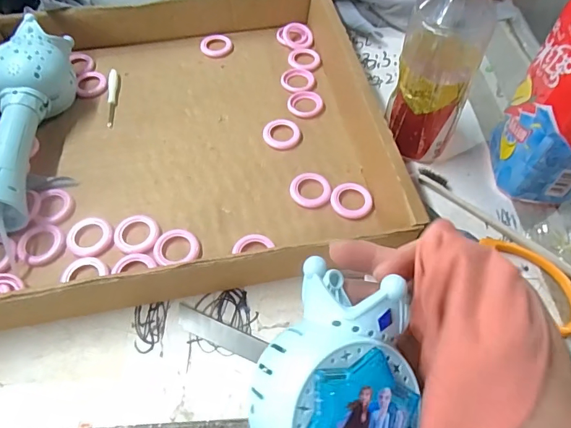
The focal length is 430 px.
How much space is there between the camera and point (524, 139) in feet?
1.170

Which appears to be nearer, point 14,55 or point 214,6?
point 14,55

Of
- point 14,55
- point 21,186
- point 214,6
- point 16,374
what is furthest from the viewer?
point 214,6

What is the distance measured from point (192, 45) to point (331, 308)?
43.2cm

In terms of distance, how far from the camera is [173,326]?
13.08 inches

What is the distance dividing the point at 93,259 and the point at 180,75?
24.4 centimetres

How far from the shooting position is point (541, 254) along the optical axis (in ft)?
1.181

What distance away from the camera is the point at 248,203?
0.391 meters

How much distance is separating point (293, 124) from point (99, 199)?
201 mm

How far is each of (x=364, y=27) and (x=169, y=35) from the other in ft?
0.784

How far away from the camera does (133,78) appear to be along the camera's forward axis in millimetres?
487

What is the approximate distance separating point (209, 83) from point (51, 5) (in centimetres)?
18.8

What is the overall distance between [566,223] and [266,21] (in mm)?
399

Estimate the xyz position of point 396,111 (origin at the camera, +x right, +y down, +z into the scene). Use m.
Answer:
(0.102, -0.095, 0.393)

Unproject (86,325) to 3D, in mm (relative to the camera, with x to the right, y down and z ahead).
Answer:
(-155, 87, 333)

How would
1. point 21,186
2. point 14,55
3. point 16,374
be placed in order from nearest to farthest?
point 16,374, point 21,186, point 14,55

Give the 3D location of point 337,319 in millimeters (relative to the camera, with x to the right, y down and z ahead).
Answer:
(24, 48, 196)

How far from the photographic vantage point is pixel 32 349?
1.061 feet

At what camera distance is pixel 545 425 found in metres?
0.171

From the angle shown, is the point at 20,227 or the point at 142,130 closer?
the point at 20,227

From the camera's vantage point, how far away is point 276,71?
48.9cm

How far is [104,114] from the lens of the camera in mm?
451

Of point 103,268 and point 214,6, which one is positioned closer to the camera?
point 103,268
